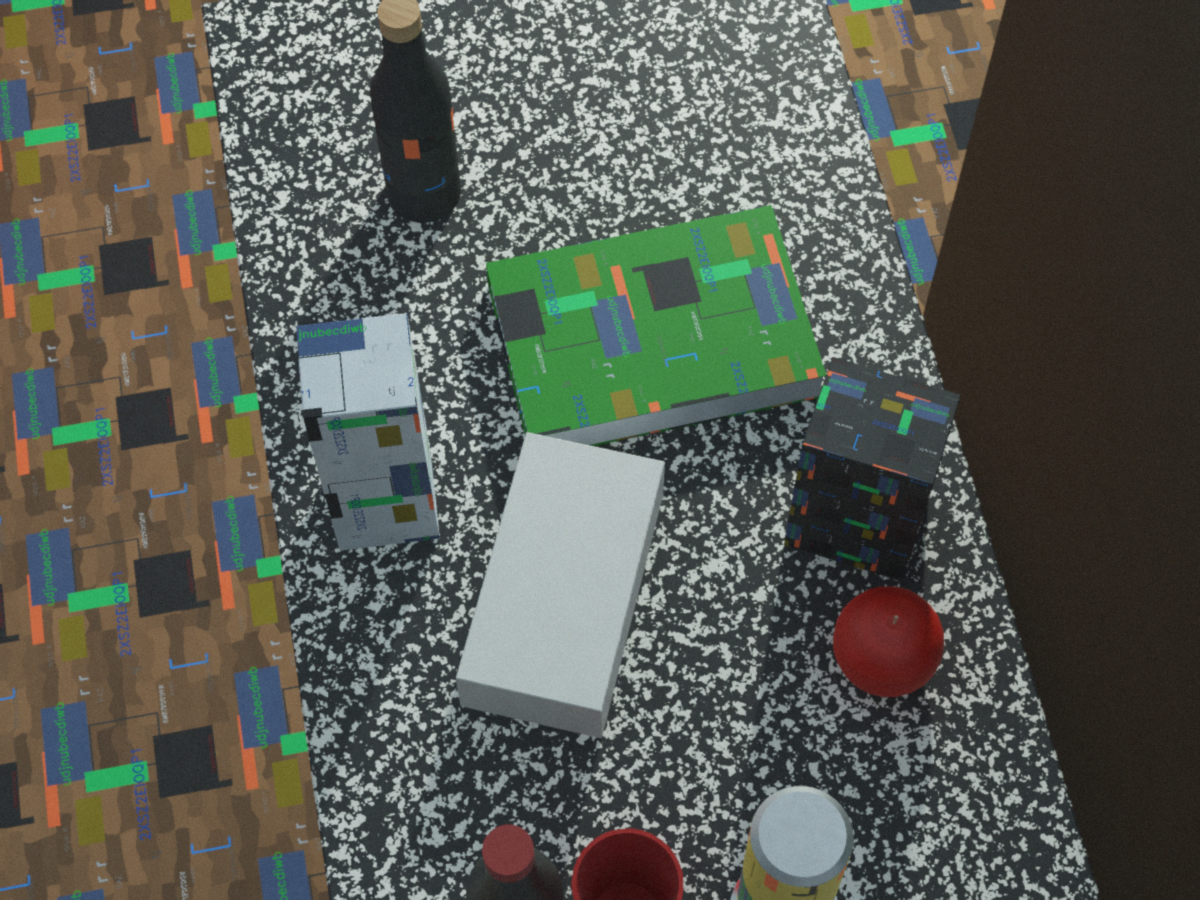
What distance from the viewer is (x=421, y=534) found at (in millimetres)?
1574

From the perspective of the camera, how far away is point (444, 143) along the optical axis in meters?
1.63

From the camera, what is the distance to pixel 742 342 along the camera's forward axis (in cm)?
161.8

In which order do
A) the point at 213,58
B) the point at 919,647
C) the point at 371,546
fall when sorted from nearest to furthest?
the point at 919,647 → the point at 371,546 → the point at 213,58

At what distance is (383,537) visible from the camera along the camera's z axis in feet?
5.15

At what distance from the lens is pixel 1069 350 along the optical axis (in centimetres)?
204.2

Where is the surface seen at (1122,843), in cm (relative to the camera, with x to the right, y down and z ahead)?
(52.6, 39.6, 215.6)

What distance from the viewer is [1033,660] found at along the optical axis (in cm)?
236.5

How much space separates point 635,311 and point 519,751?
0.35 m

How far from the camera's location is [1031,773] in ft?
4.93

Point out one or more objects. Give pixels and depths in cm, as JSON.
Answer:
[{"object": "bottle", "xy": [413, 119], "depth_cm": 158.3}, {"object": "book", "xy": [655, 329], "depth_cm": 162.3}]

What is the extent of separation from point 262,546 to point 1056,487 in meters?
0.94

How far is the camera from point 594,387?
1601 millimetres

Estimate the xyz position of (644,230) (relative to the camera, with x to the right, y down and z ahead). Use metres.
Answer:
(0.035, -0.175, 1.704)

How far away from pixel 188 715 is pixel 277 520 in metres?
0.92

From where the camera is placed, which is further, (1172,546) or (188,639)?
(188,639)

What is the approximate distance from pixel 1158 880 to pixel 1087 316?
551mm

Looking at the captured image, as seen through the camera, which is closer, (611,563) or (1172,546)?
(611,563)
